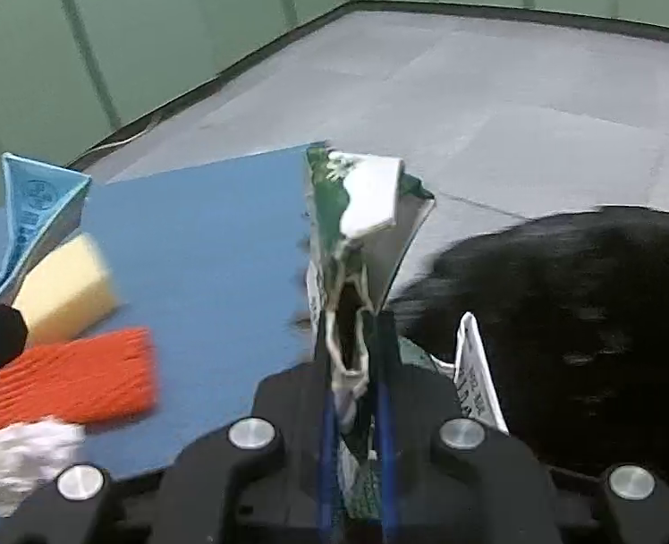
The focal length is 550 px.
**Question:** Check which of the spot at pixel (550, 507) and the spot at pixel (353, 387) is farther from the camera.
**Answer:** The farther one is the spot at pixel (353, 387).

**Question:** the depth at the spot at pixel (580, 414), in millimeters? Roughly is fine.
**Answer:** I'd say 366 mm.

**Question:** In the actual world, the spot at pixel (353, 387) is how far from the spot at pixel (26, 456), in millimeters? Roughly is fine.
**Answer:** My estimate is 256 mm.

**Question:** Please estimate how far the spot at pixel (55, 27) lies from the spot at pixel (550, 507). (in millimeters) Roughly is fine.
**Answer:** They're about 1885 mm apart.

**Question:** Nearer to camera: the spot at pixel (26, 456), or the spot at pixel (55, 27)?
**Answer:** The spot at pixel (26, 456) is closer.

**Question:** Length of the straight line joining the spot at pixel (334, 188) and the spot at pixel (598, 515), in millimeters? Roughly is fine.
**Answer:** I get 76 mm.

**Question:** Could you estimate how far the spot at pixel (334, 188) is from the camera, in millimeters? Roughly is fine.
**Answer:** The spot at pixel (334, 188) sits about 106 mm away.

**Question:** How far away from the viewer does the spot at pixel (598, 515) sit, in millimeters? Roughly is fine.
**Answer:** Close to 70 mm.

